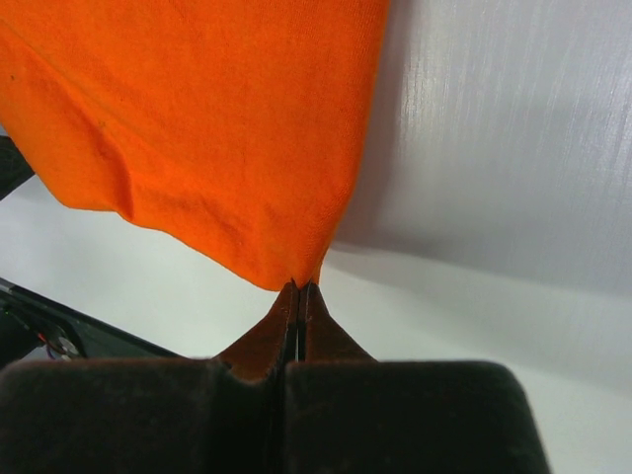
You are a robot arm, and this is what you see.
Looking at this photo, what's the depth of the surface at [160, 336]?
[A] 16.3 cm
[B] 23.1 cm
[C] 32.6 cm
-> C
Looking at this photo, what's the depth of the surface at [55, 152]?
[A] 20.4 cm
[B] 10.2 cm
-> A
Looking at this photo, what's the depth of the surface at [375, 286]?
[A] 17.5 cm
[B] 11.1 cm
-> A
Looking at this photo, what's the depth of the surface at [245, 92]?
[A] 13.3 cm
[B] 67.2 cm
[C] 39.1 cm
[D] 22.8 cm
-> A
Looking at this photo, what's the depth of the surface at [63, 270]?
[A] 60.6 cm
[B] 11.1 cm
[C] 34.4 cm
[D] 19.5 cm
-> C
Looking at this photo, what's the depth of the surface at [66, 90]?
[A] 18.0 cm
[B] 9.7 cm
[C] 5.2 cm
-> A
